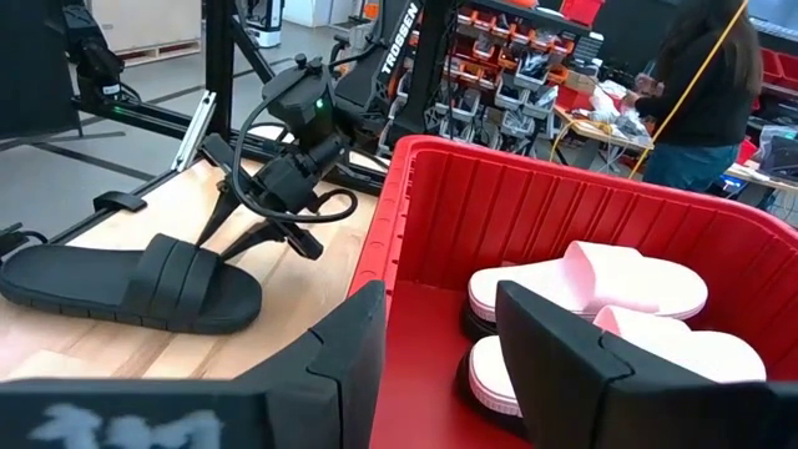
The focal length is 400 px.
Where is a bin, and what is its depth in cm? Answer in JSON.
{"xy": [483, 207], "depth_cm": 51.0}
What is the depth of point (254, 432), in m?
0.035
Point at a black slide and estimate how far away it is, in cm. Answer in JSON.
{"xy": [167, 287], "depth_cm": 38.4}
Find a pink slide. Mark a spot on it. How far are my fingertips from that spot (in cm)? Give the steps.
Where the fingertips would meet: pixel (440, 295), depth ≈ 10.9 cm
Pink slide: pixel (602, 275), depth ≈ 44.0 cm
Forward = object depth - fingertip depth = 44.0 - 10.9 = 33.1 cm
Right of the fingertips ≈ 21.0 cm
Down from the fingertips ≈ 3.4 cm
Distance = sqrt(forward^2 + right^2 + down^2) = sqrt(33.1^2 + 21.0^2 + 3.4^2) = 39.3 cm
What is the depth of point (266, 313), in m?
0.453
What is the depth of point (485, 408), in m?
0.391
